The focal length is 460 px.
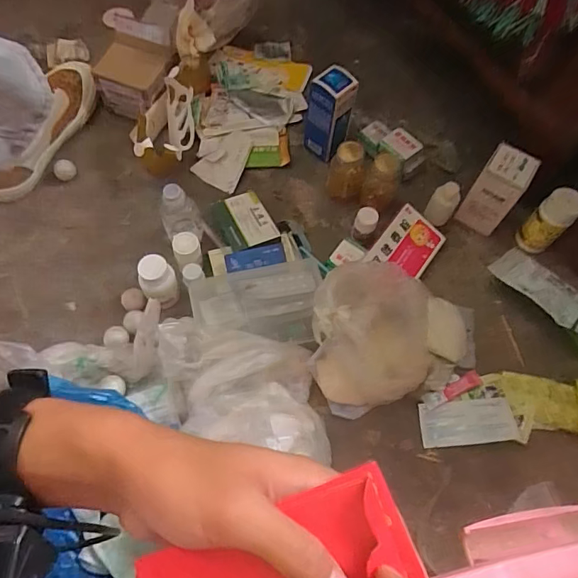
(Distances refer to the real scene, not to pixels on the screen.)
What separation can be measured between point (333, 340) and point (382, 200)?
0.925 ft

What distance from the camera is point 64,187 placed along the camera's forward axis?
700mm

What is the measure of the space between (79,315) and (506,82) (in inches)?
25.72

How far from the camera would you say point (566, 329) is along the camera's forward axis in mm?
600

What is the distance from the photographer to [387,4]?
784mm

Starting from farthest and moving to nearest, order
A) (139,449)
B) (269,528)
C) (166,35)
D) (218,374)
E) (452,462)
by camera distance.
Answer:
(166,35)
(452,462)
(218,374)
(139,449)
(269,528)

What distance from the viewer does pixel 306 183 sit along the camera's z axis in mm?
726

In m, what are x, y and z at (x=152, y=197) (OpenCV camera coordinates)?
(-0.211, -0.141, 0.707)

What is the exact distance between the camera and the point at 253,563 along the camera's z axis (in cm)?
21.3

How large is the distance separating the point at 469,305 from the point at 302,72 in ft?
1.644

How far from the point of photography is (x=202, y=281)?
0.602 meters

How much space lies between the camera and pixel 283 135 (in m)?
0.765

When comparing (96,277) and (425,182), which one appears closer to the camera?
(96,277)

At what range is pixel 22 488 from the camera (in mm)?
229

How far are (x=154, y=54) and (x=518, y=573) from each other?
2.645ft

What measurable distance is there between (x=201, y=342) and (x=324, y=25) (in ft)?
2.185

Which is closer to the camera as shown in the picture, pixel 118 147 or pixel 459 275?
pixel 459 275

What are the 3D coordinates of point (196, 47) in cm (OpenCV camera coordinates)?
(-14.1, -36.7, 69.5)

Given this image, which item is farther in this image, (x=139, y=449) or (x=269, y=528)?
(x=139, y=449)

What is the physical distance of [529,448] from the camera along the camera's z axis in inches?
22.62

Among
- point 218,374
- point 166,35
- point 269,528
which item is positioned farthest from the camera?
point 166,35

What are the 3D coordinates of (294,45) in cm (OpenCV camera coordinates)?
(1.1, -46.0, 86.4)

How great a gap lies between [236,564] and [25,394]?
138 millimetres
